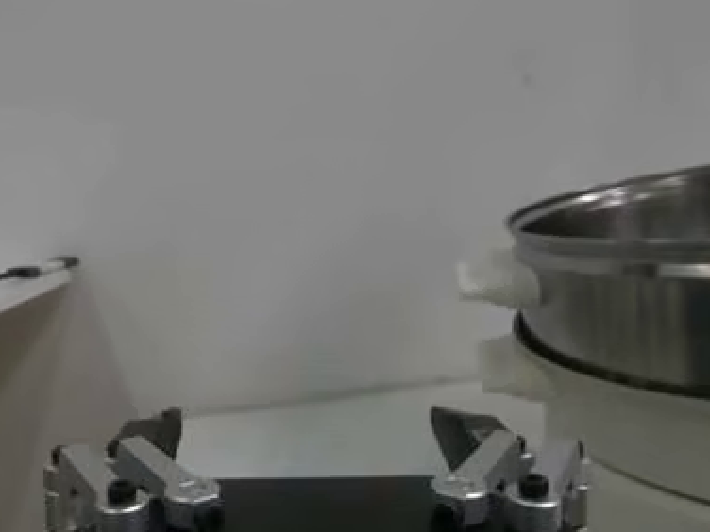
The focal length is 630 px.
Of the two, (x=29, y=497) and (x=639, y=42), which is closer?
(x=639, y=42)

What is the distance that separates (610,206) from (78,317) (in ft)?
1.982

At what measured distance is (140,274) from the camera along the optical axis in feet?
2.423

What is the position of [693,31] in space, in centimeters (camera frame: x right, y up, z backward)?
(33.8, 23.7, -68.1)

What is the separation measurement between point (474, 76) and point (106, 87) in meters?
0.416

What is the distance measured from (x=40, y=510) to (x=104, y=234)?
39.8 centimetres

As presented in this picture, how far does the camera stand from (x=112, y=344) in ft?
2.474

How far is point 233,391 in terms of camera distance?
766mm

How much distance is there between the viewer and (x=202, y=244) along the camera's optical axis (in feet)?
2.400

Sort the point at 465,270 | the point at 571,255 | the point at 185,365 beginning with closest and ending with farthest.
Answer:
the point at 571,255 → the point at 465,270 → the point at 185,365

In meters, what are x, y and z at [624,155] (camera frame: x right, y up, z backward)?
(0.282, 0.116, -0.705)

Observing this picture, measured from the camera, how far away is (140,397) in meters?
0.767

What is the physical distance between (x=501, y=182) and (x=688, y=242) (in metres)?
0.433

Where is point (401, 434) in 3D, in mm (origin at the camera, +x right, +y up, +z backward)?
(45, -172, -641)

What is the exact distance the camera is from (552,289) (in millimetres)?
364

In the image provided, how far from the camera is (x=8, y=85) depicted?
700mm

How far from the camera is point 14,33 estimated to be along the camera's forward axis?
0.689 meters

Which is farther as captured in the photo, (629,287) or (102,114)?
(102,114)

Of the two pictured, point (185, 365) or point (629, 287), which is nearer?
point (629, 287)

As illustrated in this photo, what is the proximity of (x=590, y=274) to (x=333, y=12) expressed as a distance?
1.547 ft

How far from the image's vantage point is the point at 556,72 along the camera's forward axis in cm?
69.2

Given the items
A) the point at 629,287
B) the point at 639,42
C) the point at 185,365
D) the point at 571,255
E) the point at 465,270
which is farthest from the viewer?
the point at 185,365

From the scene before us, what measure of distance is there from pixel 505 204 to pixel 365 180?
0.156 m
